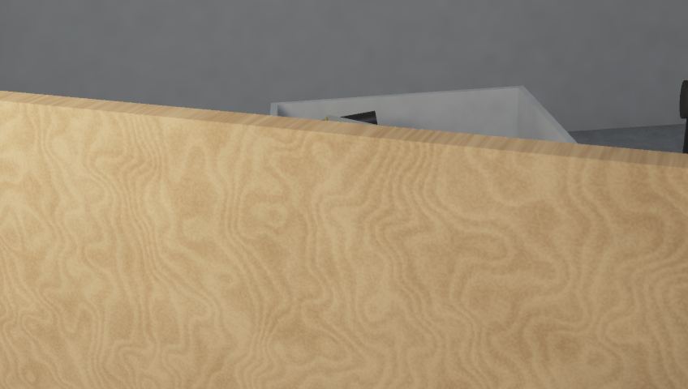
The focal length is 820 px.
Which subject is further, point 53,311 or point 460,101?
point 460,101

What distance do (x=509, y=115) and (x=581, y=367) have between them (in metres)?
0.893

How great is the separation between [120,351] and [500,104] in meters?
0.844

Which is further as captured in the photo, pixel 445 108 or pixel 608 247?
pixel 445 108

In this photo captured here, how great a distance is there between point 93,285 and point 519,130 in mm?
860

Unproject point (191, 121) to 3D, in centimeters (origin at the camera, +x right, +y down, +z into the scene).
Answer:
(-9.4, -4.5, 50.6)

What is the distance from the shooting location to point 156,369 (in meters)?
0.609

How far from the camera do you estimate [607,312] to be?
43.9cm

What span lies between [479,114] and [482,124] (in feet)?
0.058

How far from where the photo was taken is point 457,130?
1.319m

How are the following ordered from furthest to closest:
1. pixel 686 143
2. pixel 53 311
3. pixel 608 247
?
pixel 686 143
pixel 53 311
pixel 608 247

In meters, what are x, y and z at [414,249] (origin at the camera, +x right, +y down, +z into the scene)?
(0.041, 0.032, 0.475)

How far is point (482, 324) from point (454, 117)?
2.833 feet

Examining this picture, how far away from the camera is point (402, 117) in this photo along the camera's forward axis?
1.305m

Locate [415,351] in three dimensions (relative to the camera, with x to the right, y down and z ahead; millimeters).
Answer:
(44, 96, 503)

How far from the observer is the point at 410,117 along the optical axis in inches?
51.40

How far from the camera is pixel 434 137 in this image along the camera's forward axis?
45.2cm

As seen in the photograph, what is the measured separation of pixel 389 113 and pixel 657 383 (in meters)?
0.893

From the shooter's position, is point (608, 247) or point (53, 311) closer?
point (608, 247)

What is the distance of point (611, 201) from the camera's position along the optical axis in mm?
415

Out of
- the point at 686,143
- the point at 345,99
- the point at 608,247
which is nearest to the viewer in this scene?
the point at 608,247

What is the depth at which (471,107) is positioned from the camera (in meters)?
1.305

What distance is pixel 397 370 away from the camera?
51.4 cm
